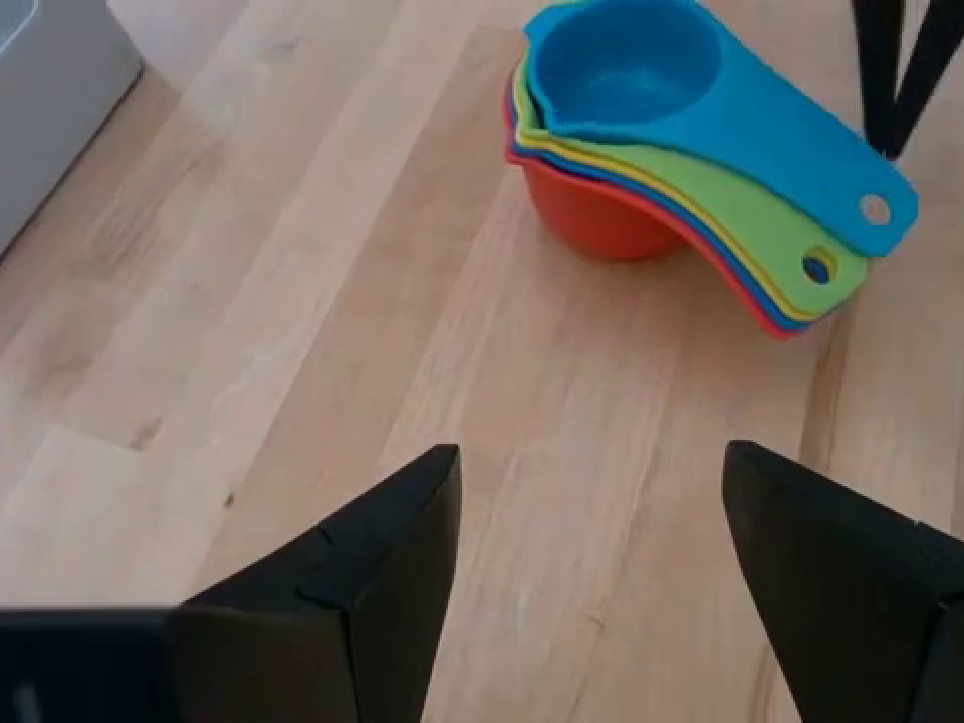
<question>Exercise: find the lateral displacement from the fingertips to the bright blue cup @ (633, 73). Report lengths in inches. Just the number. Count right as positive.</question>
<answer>0.9</answer>
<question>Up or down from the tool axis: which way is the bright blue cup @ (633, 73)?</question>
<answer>up</answer>
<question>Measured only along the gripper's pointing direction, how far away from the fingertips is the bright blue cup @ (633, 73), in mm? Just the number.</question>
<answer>160</answer>
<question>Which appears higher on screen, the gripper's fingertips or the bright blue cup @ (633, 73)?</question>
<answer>the bright blue cup @ (633, 73)</answer>
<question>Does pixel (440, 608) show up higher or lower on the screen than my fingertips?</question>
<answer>lower</answer>
